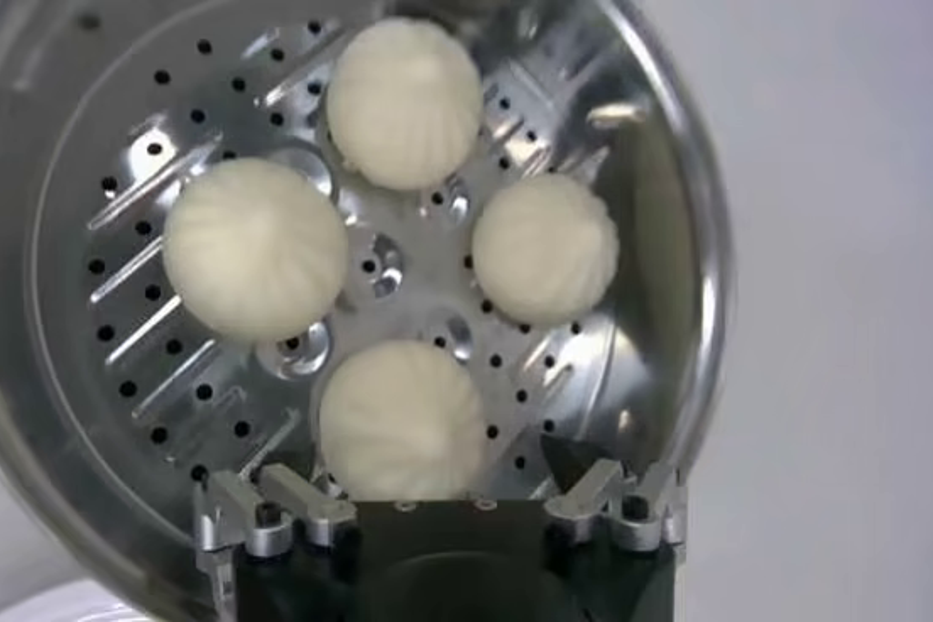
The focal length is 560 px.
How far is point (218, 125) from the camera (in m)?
0.253
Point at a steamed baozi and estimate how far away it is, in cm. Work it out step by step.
Pixel: (403, 100)
Edge pixels: (327, 104), (482, 104)
Apparent span = 482 − 327 = 155 px
Physical span ≈ 6.8 cm
Depth = focal length × physical span ÷ apparent span = 560 × 6.8 ÷ 155 = 24.6 cm
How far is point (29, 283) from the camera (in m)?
0.213
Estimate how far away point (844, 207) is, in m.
0.433
